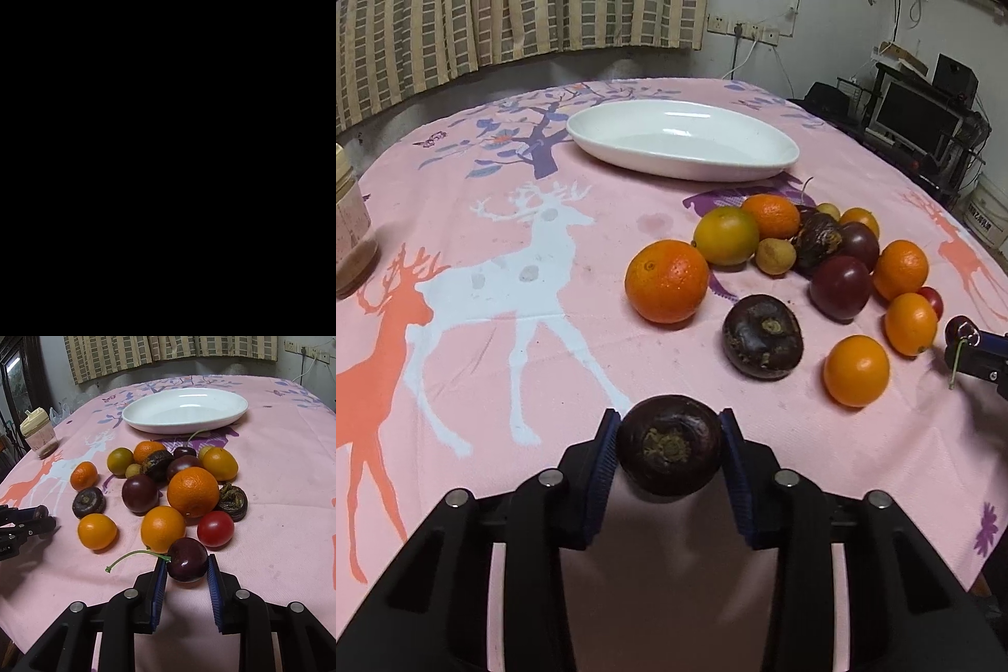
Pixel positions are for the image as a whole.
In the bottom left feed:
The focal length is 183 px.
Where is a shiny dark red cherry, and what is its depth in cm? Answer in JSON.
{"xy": [188, 564], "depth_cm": 11.2}
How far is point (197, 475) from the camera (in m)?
0.145
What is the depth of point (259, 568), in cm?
13.1
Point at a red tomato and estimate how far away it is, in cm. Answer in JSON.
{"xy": [215, 528], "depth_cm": 13.9}
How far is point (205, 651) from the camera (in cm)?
9.4
